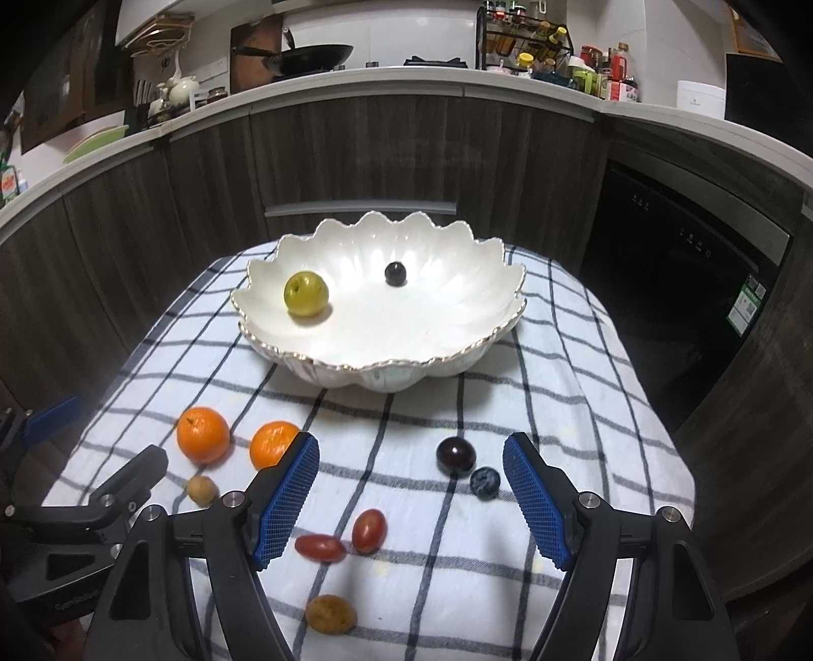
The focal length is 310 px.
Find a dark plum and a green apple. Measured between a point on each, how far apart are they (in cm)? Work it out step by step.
Dark plum: pixel (456, 455), depth ≈ 19.9 cm
Green apple: pixel (305, 294), depth ≈ 30.0 cm
Offset in the image plane ≈ 18.6 cm
Depth offset = 30.0 - 19.9 = 10.1 cm
Distance = sqrt(offset in the image plane^2 + depth offset^2) = sqrt(18.6^2 + 10.1^2) = 21.2 cm
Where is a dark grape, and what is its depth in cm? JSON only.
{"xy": [394, 273], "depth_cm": 36.3}
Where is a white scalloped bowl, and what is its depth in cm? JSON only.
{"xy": [386, 374], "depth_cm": 20.0}
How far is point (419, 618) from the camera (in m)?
0.13
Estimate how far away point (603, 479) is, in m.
0.18
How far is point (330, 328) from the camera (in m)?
0.32
